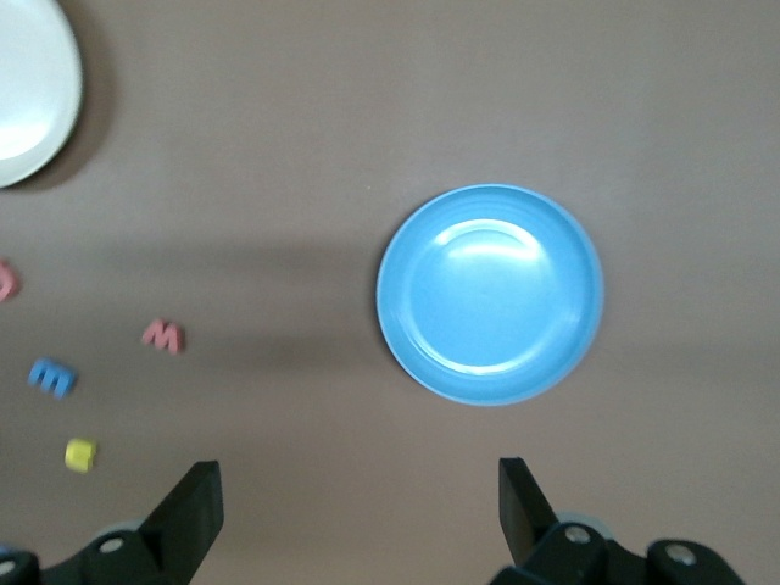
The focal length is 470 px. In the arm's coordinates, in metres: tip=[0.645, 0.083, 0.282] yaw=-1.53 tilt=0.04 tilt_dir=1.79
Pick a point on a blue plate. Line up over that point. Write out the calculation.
Blue plate: at (491, 283)
Where the gripper would land: (388, 325)
Gap right in the image ≈ 0.095 m
Gap up in the image ≈ 0.035 m
Image right, in the arm's axes = (cos(yaw), sin(yaw)) = (cos(-1.53), sin(-1.53)) = (0.041, -0.999)
Image up, in the arm's axes = (-sin(yaw), cos(yaw)) = (0.999, 0.041)
Move = gap right · image right + gap up · image up = 0.095 · (0.041, -0.999) + 0.035 · (0.999, 0.041) = (0.039, -0.093) m
Target = tip + move = (0.645, 0.083) + (0.039, -0.093) = (0.684, -0.010) m
Length of the move = √(0.039² + (-0.093)²) = 0.101 m
Lined up to begin with (within 0.02 m)? 0.101 ≥ 0.02, so no
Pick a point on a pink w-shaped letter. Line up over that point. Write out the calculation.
Pink w-shaped letter: at (166, 335)
Where the gripper would land: (388, 325)
Gap right in the image ≈ -0.213 m
Gap up in the image ≈ -0.012 m
Image right, in the arm's axes = (cos(yaw), sin(yaw)) = (cos(-1.53), sin(-1.53)) = (0.041, -0.999)
Image up, in the arm's axes = (-sin(yaw), cos(yaw)) = (0.999, 0.041)
Move = gap right · image right + gap up · image up = -0.213 · (0.041, -0.999) + (-0.012) · (0.999, 0.041) = (-0.021, 0.212) m
Target = tip + move = (0.645, 0.083) + (-0.021, 0.212) = (0.624, 0.295) m
Length of the move = √((-0.021)² + 0.212²) = 0.213 m
Lined up to begin with (within 0.02 m)? 0.213 ≥ 0.02, so no
